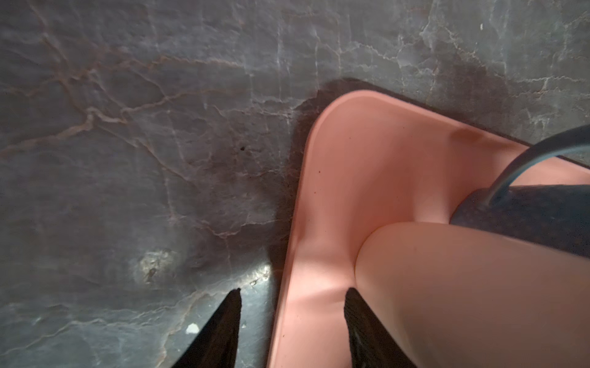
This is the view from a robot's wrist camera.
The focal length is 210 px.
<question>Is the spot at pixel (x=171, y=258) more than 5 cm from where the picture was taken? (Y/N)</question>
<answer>Y</answer>
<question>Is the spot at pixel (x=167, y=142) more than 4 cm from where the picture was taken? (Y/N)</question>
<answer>Y</answer>
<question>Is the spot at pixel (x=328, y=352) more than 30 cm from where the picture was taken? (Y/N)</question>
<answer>N</answer>
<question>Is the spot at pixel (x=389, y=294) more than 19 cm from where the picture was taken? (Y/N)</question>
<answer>N</answer>
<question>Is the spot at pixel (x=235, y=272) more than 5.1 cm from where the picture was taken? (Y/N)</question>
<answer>Y</answer>
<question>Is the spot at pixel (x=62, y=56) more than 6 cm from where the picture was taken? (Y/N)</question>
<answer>Y</answer>
